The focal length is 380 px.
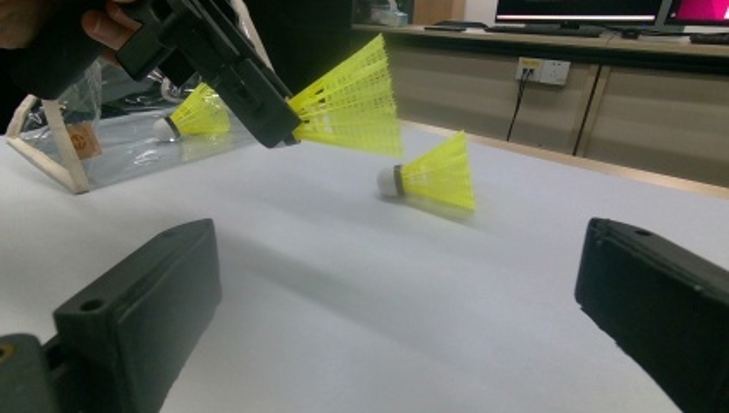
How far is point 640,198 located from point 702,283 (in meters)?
0.33

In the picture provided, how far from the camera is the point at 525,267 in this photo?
24.2 centimetres

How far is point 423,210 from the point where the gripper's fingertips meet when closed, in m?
0.20

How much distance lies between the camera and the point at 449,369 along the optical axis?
0.17 meters

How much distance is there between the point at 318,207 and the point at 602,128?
4.149 ft

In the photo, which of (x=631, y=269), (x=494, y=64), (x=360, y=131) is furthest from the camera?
(x=494, y=64)

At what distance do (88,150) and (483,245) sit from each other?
34.5cm

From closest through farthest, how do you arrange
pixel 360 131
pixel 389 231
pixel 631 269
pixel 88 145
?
pixel 631 269
pixel 360 131
pixel 389 231
pixel 88 145

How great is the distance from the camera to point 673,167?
45.28 inches

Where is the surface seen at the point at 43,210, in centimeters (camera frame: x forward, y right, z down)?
(29.5, -25.5, 0.4)

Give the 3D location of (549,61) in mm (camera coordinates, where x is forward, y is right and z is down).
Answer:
(1240, 619, -484)

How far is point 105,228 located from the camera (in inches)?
10.83

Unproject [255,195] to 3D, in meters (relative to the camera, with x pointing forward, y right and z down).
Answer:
(0.329, -0.095, -0.009)

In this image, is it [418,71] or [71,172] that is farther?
[418,71]

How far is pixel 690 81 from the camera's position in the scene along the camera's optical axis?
1056 millimetres

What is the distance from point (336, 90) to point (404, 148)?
0.858 ft

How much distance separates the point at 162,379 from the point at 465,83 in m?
1.53

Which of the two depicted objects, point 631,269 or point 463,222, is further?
point 463,222

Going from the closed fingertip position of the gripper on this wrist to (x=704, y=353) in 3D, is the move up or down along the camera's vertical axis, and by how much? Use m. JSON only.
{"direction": "down", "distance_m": 0.017}

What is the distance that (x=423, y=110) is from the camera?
5.242 ft

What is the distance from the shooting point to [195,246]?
77mm

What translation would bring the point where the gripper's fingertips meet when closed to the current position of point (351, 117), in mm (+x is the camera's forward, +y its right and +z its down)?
(74, -15, -50)

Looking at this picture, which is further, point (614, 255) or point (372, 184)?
point (372, 184)

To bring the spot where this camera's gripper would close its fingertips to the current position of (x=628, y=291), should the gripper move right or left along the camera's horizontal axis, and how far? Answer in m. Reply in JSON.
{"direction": "right", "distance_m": 0.043}

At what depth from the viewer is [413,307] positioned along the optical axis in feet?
0.68

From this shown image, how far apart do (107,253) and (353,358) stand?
184 millimetres

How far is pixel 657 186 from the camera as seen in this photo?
355 millimetres
